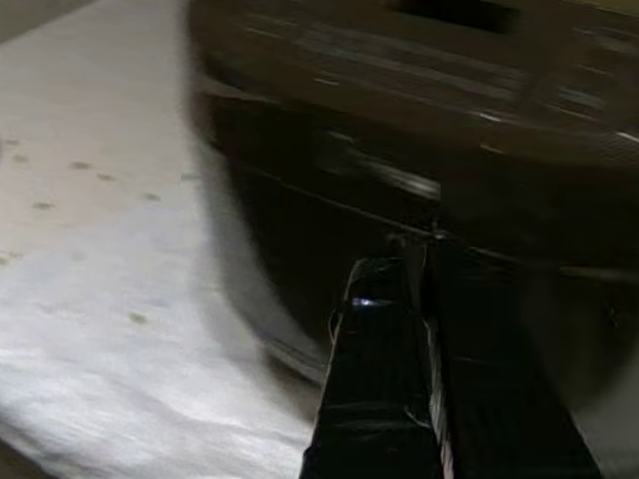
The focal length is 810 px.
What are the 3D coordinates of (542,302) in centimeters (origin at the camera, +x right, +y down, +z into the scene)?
(7.1, 2.0, 25.0)

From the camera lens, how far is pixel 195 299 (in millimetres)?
450

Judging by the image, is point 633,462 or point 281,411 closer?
point 633,462

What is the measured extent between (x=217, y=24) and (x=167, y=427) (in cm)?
18.8

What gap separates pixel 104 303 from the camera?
451mm

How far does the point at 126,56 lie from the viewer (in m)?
0.70

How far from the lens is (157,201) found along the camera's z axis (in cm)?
52.9

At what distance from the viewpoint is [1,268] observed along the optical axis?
1.591 feet

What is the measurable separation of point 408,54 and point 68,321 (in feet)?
0.88

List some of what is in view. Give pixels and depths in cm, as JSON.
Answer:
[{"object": "cooker", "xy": [522, 97], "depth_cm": 23.6}]

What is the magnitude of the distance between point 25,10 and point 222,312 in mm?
434

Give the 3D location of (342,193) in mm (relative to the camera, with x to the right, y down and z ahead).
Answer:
(7, -14, 265)

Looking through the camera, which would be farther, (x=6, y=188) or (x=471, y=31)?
(x=6, y=188)

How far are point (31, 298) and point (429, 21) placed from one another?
0.29 metres

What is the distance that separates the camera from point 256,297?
0.34 m

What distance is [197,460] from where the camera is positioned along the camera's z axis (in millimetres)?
360

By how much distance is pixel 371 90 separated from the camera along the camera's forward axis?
0.814 ft

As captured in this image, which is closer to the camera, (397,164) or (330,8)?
(397,164)
